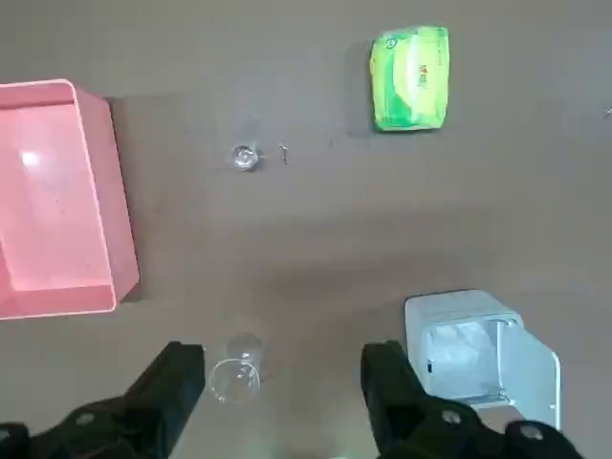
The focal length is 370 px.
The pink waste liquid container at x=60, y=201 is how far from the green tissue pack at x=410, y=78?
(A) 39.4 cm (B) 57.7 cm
(B) 57.7 cm
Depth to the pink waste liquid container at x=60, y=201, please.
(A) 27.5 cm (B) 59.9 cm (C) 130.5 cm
(B) 59.9 cm
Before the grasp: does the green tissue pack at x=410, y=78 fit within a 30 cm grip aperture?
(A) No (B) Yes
(B) Yes
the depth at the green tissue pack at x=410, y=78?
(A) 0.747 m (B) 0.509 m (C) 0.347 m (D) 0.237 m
(B) 0.509 m
